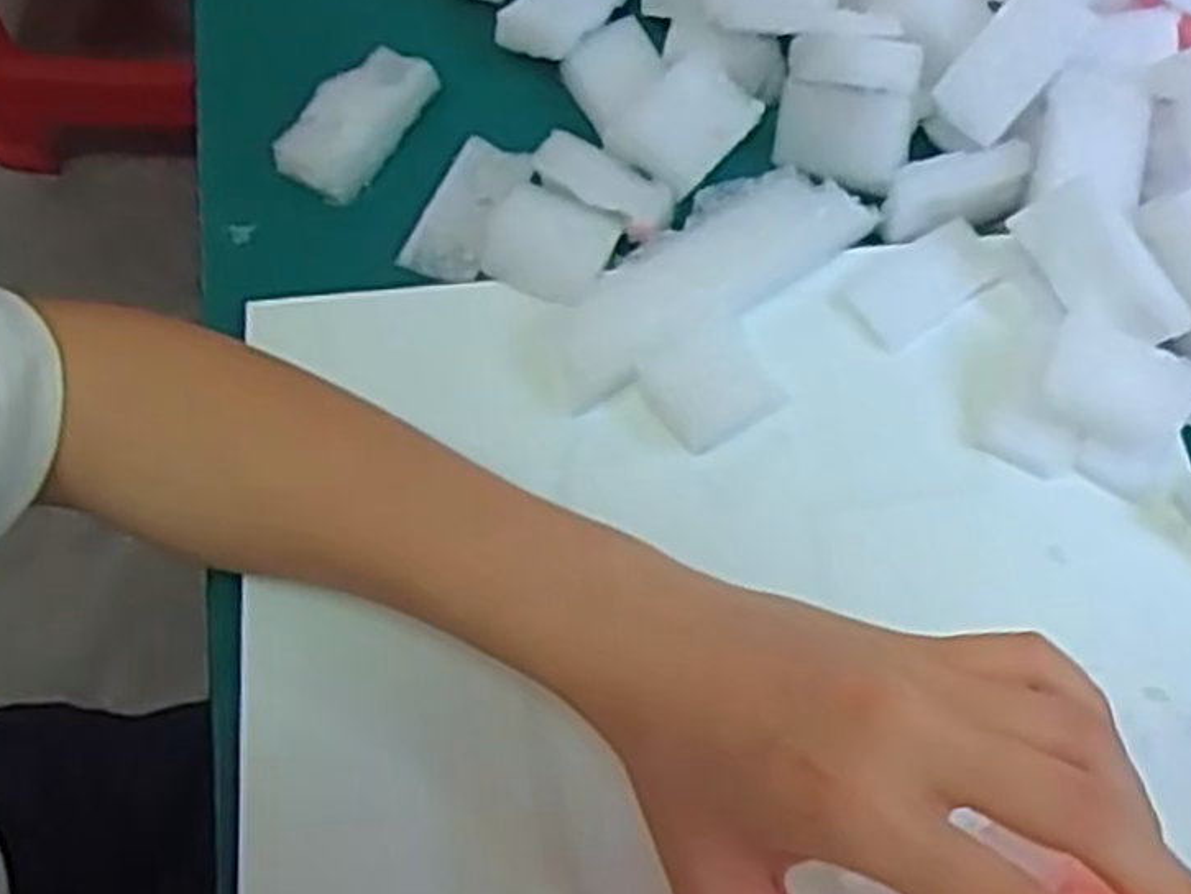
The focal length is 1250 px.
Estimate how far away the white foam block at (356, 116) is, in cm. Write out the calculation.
Edges: (406, 55), (304, 187)
True size ≈ 5.9 cm
Apparent size = √((406 - 304)² + (187 - 55)²) = 167 px
Distance from the camera = focal length × true size / apparent size = 1250 × 5.9 / 167 = 44.2 cm
